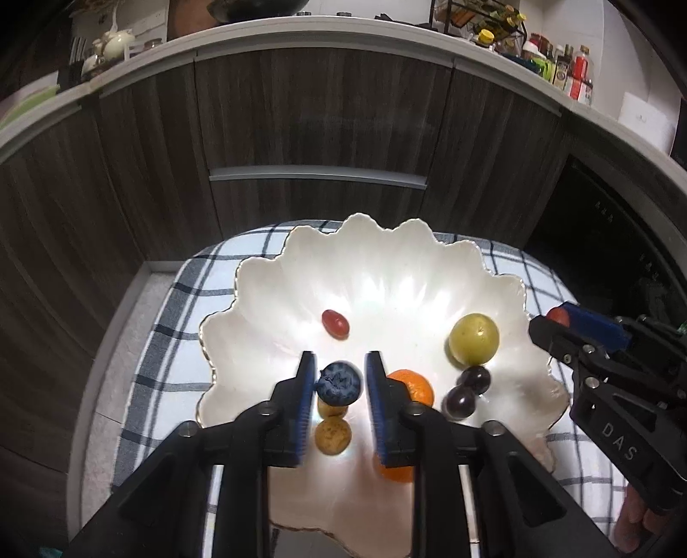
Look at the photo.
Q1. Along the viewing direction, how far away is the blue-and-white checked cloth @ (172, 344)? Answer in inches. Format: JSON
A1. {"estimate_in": 8.3}

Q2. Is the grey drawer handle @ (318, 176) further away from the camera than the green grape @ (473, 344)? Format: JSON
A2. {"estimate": true}

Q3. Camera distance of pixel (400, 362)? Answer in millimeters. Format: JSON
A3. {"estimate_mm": 226}

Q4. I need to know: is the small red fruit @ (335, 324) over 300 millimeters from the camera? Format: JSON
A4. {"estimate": false}

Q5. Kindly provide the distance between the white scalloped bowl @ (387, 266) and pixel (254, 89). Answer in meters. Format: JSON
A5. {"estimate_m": 0.518}

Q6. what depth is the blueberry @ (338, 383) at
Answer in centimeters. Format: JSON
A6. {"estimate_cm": 11.2}

